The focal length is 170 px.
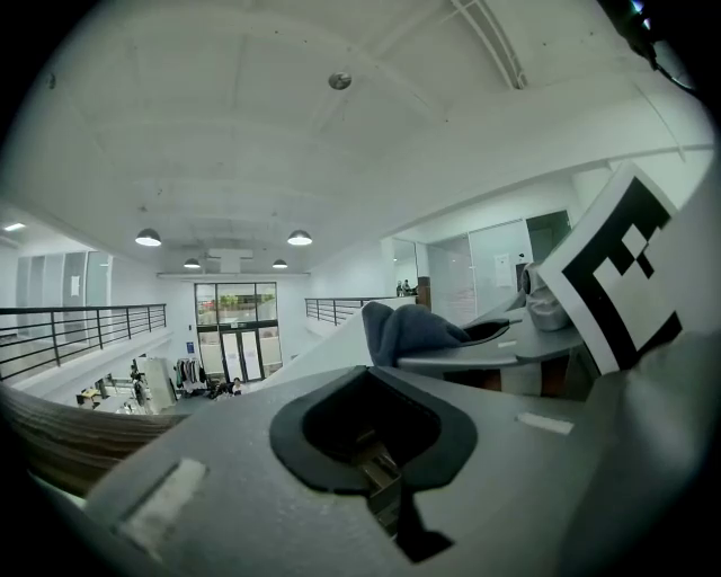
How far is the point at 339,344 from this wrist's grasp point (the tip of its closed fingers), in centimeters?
176.5

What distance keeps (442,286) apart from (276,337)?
22.805 ft

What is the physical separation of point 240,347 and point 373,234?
7.039m

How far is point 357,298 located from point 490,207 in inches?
145.04

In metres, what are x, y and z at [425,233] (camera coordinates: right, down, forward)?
(1.538, -1.337, 4.198)

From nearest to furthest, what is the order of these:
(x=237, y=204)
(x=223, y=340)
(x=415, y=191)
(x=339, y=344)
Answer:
1. (x=339, y=344)
2. (x=415, y=191)
3. (x=237, y=204)
4. (x=223, y=340)

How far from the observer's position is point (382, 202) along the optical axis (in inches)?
119.00

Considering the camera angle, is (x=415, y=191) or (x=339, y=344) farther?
(x=415, y=191)

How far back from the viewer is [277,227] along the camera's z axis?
4.727 metres

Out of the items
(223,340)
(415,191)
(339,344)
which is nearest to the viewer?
(339,344)

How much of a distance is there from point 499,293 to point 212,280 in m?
9.402

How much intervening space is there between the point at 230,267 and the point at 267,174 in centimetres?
326.9

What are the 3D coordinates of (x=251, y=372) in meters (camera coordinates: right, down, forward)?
(-4.926, 3.771, 6.102)

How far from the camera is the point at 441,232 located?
4.118 meters

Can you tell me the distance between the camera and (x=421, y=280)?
2.519m

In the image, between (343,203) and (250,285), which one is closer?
(343,203)

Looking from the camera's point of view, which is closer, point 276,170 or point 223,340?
point 276,170

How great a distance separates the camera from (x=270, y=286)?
22.864 ft

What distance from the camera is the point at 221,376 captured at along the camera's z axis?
5300 millimetres

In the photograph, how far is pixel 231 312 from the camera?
5927 millimetres

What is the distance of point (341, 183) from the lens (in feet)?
11.336

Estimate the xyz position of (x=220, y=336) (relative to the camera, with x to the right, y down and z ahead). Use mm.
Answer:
(-5913, 2079, 5547)

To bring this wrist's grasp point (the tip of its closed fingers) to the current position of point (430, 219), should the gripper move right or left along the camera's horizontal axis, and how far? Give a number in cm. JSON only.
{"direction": "right", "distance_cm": 97.6}

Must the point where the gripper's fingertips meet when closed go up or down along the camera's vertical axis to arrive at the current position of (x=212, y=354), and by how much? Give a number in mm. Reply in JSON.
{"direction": "down", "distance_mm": 2747}

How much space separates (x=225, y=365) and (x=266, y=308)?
119.52 inches

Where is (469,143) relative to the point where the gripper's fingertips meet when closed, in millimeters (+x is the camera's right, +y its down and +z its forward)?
(1344, -1912, 1534)

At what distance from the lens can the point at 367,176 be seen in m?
3.322
